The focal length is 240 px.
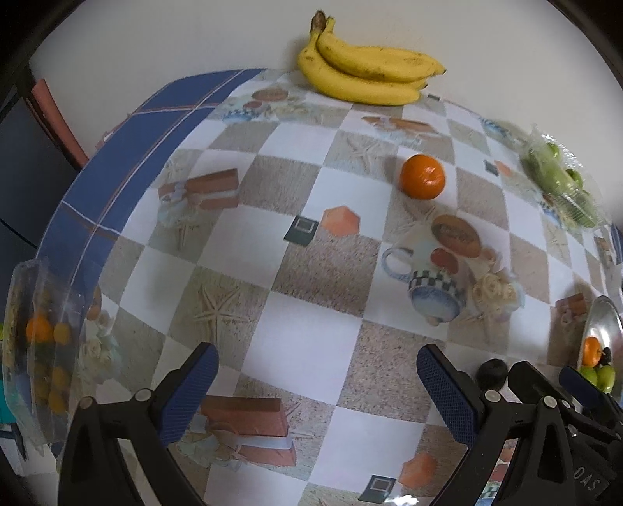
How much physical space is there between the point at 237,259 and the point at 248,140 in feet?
0.470

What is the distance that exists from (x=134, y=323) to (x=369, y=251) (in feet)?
0.661

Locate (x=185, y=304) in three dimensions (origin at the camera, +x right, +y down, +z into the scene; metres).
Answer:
(-0.099, 0.023, 0.162)

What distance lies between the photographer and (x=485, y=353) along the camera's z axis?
0.146m

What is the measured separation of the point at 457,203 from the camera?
193 mm

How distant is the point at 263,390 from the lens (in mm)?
142

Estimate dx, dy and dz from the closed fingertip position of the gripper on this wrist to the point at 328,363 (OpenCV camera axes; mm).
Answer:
(9, 24, 18)

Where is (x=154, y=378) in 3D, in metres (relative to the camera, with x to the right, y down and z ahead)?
(-0.124, 0.080, 0.141)

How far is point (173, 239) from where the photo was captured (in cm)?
18.2

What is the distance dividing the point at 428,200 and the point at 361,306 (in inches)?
4.67

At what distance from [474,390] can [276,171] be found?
217 millimetres

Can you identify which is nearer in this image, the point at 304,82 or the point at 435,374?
the point at 435,374

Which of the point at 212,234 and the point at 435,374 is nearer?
the point at 435,374

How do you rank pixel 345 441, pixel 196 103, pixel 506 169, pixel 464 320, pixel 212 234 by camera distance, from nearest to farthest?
1. pixel 345 441
2. pixel 464 320
3. pixel 212 234
4. pixel 506 169
5. pixel 196 103

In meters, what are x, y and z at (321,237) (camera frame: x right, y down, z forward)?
(0.004, -0.028, 0.180)

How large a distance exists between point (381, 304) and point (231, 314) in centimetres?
10.5

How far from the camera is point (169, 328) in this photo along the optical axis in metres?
0.155

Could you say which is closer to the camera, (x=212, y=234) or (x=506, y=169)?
(x=212, y=234)

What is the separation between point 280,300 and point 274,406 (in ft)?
0.241

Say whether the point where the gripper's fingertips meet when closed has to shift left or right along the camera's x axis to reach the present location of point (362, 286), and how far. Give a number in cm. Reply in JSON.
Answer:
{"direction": "right", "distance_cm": 3.3}

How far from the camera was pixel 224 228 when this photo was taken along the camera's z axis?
184 mm

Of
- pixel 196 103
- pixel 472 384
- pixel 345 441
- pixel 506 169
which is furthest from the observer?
pixel 196 103

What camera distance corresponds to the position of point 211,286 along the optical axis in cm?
16.8

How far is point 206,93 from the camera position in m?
0.282

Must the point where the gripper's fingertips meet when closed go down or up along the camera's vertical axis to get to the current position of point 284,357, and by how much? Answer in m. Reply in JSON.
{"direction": "down", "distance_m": 0.020}

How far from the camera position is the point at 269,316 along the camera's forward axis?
160mm

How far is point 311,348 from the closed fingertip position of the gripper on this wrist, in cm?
2.6
